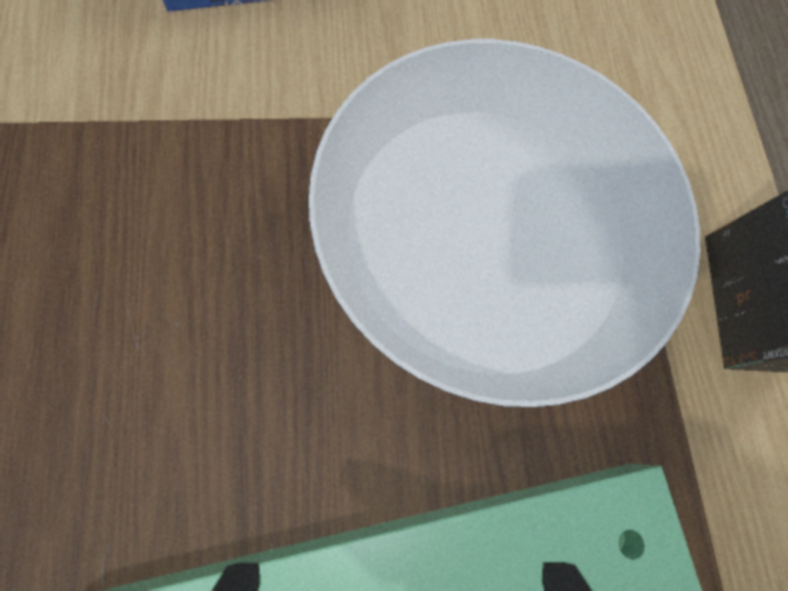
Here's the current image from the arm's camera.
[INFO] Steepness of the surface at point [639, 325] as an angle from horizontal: 66°
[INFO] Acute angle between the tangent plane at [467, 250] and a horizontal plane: 0°
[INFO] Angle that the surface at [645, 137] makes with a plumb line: 18°
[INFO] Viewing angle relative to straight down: 17°
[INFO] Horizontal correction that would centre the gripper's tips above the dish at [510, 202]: 0.118 m
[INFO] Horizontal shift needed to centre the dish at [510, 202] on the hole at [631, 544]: 0.118 m
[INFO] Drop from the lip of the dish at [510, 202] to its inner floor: 0.027 m
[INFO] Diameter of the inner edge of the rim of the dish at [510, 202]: 0.137 m
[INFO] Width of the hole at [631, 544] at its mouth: 0.009 m
